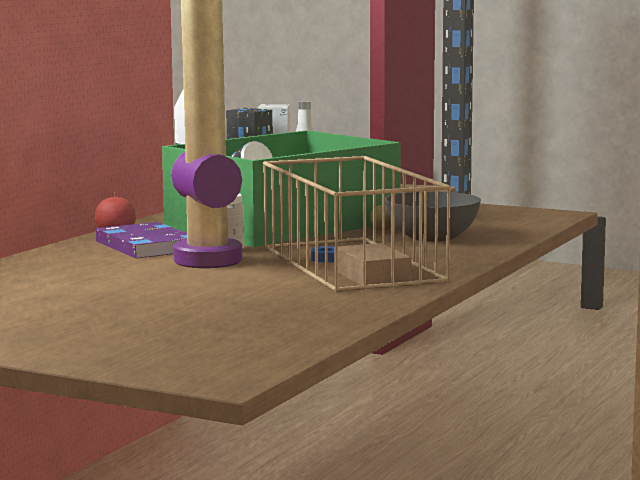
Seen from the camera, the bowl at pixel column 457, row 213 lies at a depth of 2.84 m.
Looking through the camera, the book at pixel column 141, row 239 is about 2.79 m away.
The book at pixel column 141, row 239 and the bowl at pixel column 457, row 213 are 0.61 m apart.
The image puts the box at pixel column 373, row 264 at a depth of 2.50 m.
